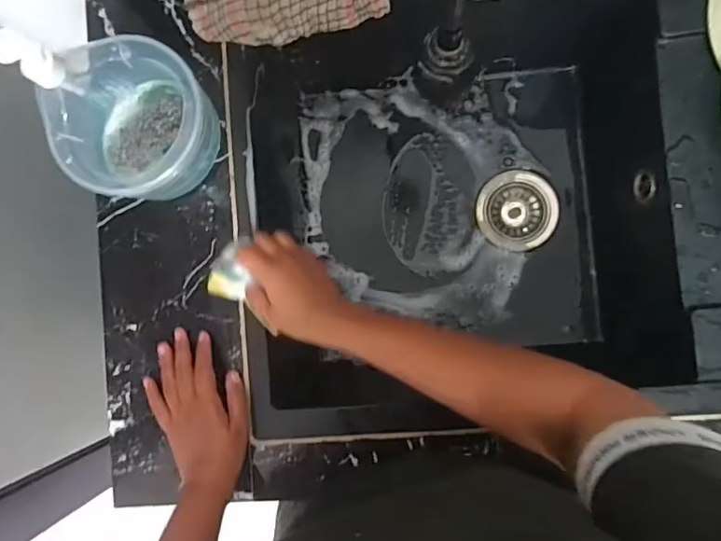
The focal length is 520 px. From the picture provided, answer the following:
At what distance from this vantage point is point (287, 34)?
1.923ft

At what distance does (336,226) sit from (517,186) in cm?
26.2

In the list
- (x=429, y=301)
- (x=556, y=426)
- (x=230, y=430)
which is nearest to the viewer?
(x=556, y=426)

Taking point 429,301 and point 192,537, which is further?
point 429,301

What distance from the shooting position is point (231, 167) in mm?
568

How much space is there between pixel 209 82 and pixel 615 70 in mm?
491

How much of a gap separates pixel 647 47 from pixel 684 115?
0.091 metres

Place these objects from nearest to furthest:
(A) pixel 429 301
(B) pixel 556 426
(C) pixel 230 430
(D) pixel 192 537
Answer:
(B) pixel 556 426 < (D) pixel 192 537 < (C) pixel 230 430 < (A) pixel 429 301

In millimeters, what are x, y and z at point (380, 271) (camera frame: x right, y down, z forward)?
(28, 2, 735)

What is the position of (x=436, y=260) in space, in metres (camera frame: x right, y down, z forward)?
(0.107, -0.014, 0.727)

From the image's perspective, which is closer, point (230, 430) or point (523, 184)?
point (230, 430)

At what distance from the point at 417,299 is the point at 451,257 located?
0.248 feet

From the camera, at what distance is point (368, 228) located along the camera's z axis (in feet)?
2.415

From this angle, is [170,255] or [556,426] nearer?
[556,426]

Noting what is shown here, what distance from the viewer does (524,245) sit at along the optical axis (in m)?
0.717

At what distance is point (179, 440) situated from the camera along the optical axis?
0.527 m

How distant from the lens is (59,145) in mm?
504

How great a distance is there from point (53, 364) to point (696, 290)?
80.4 centimetres

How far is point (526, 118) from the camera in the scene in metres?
0.716

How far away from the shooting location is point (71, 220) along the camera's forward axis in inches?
29.42

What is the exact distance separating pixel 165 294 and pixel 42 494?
1.163 feet

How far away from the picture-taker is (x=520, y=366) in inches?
17.13

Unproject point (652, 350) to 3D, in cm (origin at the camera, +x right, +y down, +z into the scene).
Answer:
(33.2, 9.1, 59.3)
